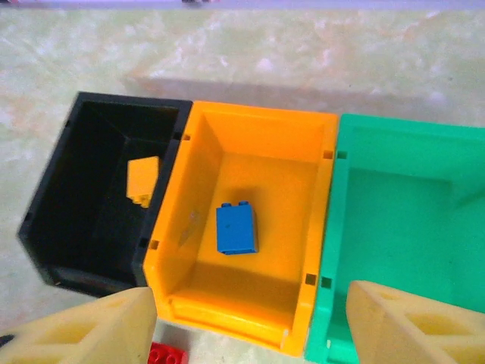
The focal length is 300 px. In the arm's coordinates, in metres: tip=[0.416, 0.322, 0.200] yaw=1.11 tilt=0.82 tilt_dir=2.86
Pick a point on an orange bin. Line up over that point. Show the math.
Orange bin: at (265, 114)
Going straight down, the gripper lands at: (289, 295)
Offset right in the image: about -0.004 m
Offset up in the image: about 0.136 m
Image right, in the arm's axes = (cos(yaw), sin(yaw)) = (cos(1.11), sin(1.11)) = (0.445, 0.896)
Image up, in the arm's axes = (-sin(yaw), cos(yaw)) = (-0.896, 0.445)
Move = offset right * image right + offset up * image up = -0.004 * (0.445, 0.896) + 0.136 * (-0.896, 0.445) = (-0.124, 0.057) m
Goal = tip + move = (0.416, 0.322) + (-0.124, 0.057) = (0.292, 0.379) m
Distance to move = sqrt((-0.124)^2 + 0.057^2) = 0.136 m
Lined up to begin with (within 0.02 m)? 0.136 >= 0.02, so no
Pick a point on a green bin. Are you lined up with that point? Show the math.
Green bin: at (409, 220)
Going straight down, the gripper lands at: (289, 295)
Offset right in the image: about 0.111 m
Offset up in the image: about 0.061 m
Image right, in the arm's axes = (cos(yaw), sin(yaw)) = (cos(1.11), sin(1.11)) = (0.445, 0.896)
Image up, in the arm's axes = (-sin(yaw), cos(yaw)) = (-0.896, 0.445)
Move = offset right * image right + offset up * image up = 0.111 * (0.445, 0.896) + 0.061 * (-0.896, 0.445) = (-0.005, 0.127) m
Goal = tip + move = (0.416, 0.322) + (-0.005, 0.127) = (0.411, 0.449) m
Distance to move = sqrt((-0.005)^2 + 0.127^2) = 0.127 m
Lined up (within 0.02 m)? 0.127 >= 0.02, so no
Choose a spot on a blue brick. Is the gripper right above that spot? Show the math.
Blue brick: at (236, 228)
Going straight down, the gripper lands at: (289, 295)
Offset right in the image: about -0.038 m
Offset up in the image: about 0.055 m
Image right, in the arm's axes = (cos(yaw), sin(yaw)) = (cos(1.11), sin(1.11)) = (0.445, 0.896)
Image up, in the arm's axes = (-sin(yaw), cos(yaw)) = (-0.896, 0.445)
Move = offset right * image right + offset up * image up = -0.038 * (0.445, 0.896) + 0.055 * (-0.896, 0.445) = (-0.066, -0.010) m
Goal = tip + move = (0.416, 0.322) + (-0.066, -0.010) = (0.350, 0.312) m
Distance to move = sqrt((-0.066)^2 + (-0.010)^2) = 0.067 m
Lined up (within 0.02 m)? 0.067 >= 0.02, so no
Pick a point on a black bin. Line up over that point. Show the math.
Black bin: at (99, 152)
Going straight down, the gripper lands at: (289, 295)
Offset right in the image: about -0.183 m
Offset up in the image: about 0.142 m
Image right, in the arm's axes = (cos(yaw), sin(yaw)) = (cos(1.11), sin(1.11)) = (0.445, 0.896)
Image up, in the arm's axes = (-sin(yaw), cos(yaw)) = (-0.896, 0.445)
Move = offset right * image right + offset up * image up = -0.183 * (0.445, 0.896) + 0.142 * (-0.896, 0.445) = (-0.209, -0.101) m
Goal = tip + move = (0.416, 0.322) + (-0.209, -0.101) = (0.207, 0.221) m
Distance to move = sqrt((-0.209)^2 + (-0.101)^2) = 0.232 m
Lined up to begin with (within 0.02 m)? 0.232 >= 0.02, so no
